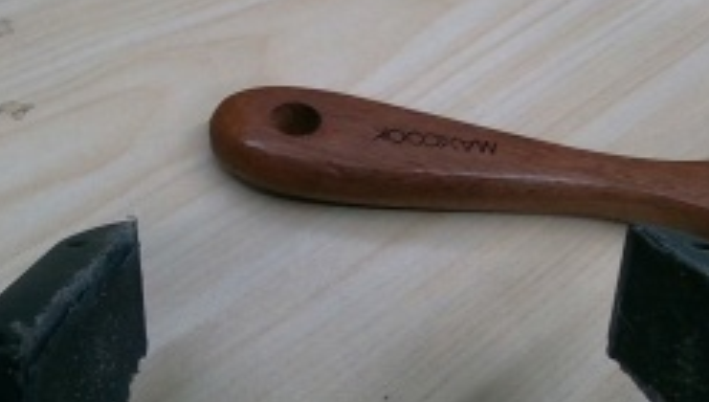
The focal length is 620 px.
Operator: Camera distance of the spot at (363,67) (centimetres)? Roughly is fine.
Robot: roughly 15 centimetres
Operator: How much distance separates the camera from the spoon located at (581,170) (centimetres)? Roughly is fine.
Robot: roughly 13 centimetres
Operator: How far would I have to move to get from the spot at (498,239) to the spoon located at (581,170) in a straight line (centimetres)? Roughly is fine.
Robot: roughly 2 centimetres
